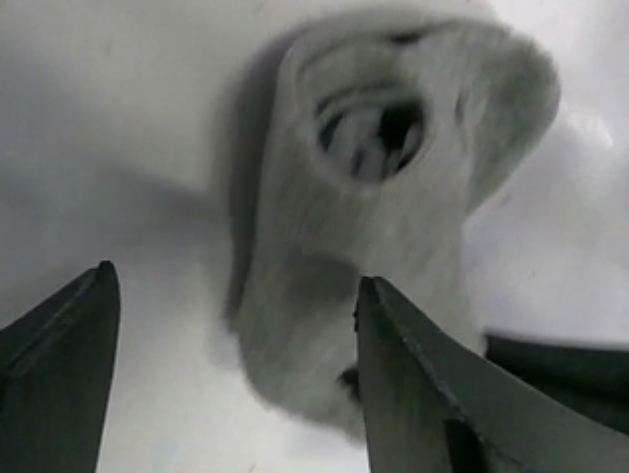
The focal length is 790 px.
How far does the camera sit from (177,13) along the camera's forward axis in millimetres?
146

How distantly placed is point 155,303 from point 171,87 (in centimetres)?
5.6

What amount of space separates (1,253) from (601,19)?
0.716 ft

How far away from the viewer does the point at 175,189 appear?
6.70 inches

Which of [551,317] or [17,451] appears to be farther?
[551,317]

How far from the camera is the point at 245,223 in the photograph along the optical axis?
19.3 cm

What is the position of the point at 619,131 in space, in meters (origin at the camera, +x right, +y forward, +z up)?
(0.131, 0.341, 0.045)

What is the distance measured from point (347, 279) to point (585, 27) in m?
0.155

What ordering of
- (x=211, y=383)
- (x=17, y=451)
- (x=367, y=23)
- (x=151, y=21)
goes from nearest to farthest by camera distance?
(x=17, y=451) → (x=151, y=21) → (x=367, y=23) → (x=211, y=383)

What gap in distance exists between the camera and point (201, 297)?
19.7 cm

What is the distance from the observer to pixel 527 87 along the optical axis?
0.199m

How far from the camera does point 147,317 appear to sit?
0.186 meters

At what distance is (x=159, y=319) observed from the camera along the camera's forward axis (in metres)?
0.190

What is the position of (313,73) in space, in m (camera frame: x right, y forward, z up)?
(0.000, 0.167, 0.035)

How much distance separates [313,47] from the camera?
170 millimetres

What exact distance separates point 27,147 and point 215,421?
120 millimetres

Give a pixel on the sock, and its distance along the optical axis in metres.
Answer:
(381, 181), 0.167 metres

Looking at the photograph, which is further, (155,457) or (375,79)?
(155,457)
